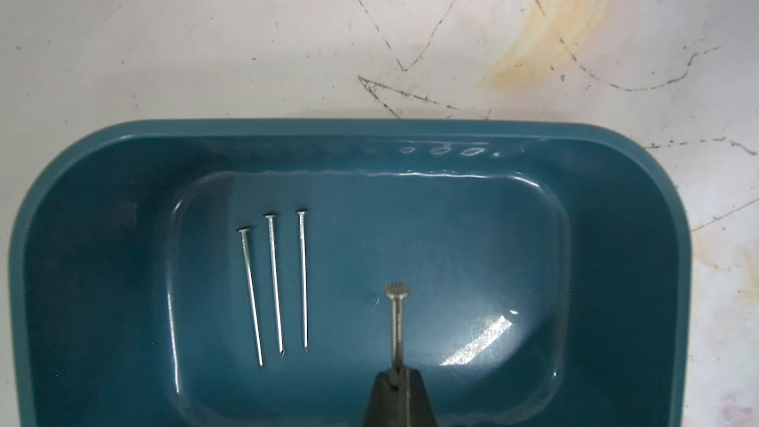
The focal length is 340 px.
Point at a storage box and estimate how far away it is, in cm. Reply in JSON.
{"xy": [94, 302], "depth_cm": 13.8}
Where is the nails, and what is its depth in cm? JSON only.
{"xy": [275, 281], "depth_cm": 18.0}
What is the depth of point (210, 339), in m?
0.179
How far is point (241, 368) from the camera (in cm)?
18.3
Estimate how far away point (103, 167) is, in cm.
12.0
